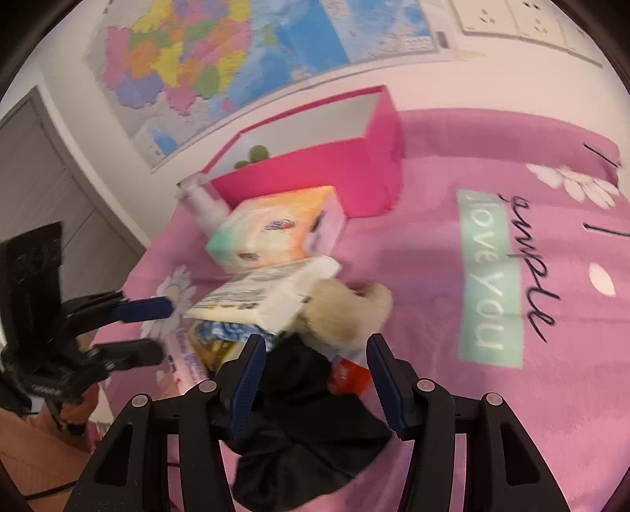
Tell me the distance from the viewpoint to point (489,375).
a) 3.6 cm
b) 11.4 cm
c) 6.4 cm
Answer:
b
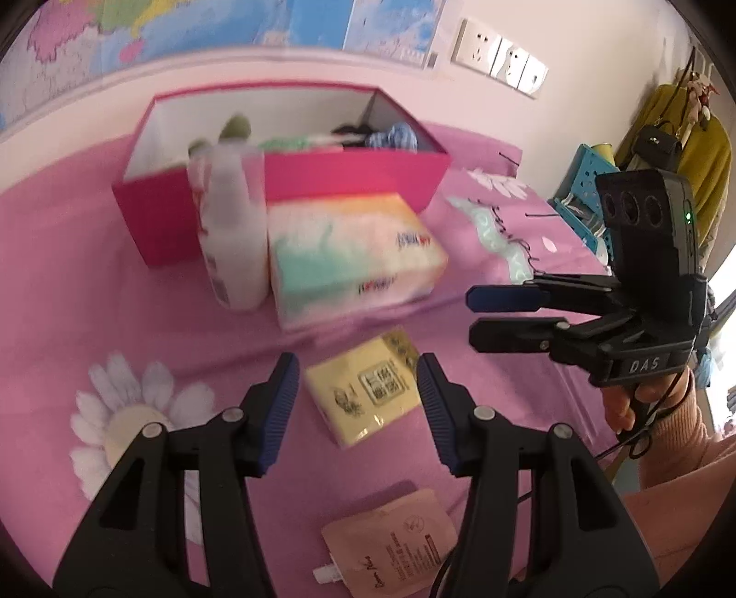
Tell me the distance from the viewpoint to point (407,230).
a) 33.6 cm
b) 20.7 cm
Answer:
b
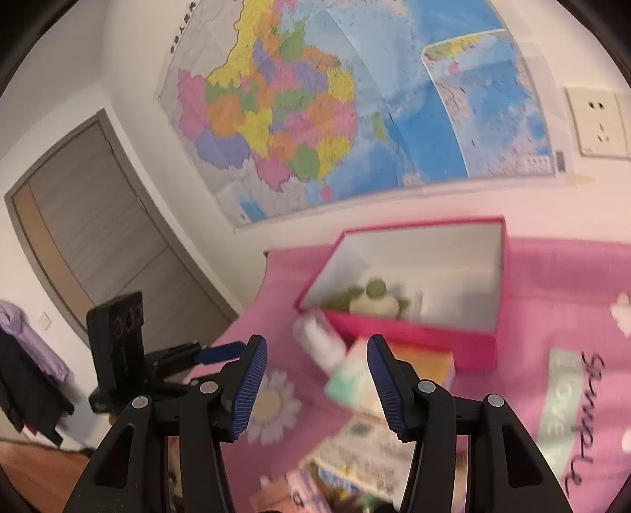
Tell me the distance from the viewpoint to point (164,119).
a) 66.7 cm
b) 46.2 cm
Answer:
a
